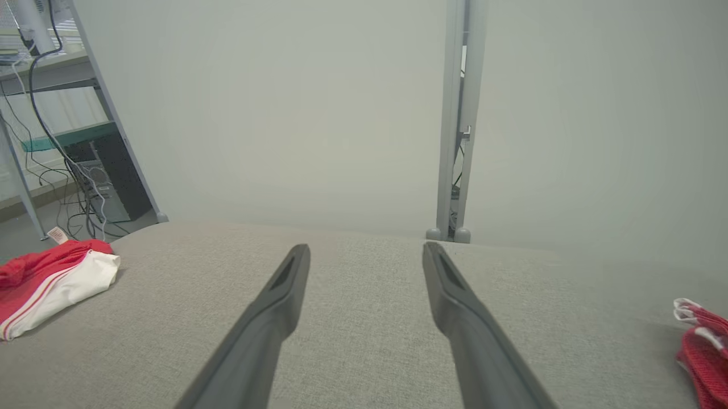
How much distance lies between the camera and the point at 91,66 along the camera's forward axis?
0.86m

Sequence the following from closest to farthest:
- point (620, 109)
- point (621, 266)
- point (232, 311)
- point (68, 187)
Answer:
point (232, 311) < point (621, 266) < point (620, 109) < point (68, 187)

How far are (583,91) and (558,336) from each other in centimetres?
50.8

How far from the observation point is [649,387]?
22.8 cm

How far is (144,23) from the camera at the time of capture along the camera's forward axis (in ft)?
2.26

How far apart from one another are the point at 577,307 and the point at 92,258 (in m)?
0.67

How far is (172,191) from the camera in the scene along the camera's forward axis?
37.34 inches

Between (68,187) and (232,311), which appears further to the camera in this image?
(68,187)

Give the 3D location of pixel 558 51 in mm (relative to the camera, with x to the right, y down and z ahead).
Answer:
(367, -334, 515)

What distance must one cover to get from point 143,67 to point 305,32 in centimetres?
49.3

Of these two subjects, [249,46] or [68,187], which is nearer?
[249,46]

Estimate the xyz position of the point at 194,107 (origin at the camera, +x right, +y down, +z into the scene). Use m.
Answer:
(-0.472, -0.335, 0.774)

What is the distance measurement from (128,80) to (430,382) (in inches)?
41.87

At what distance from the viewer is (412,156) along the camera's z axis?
2.260 ft

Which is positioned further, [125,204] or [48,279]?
[125,204]

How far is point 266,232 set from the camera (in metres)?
0.55

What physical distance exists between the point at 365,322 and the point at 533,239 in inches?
23.21

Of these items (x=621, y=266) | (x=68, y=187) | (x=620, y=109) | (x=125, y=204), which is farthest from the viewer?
(x=68, y=187)

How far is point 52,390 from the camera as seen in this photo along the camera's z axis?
268mm

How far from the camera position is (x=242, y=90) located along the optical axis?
0.71 meters

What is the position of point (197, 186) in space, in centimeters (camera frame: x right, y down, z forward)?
(-54.1, -13.5, 91.1)

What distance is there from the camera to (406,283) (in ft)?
1.20

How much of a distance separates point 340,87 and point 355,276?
1.569ft
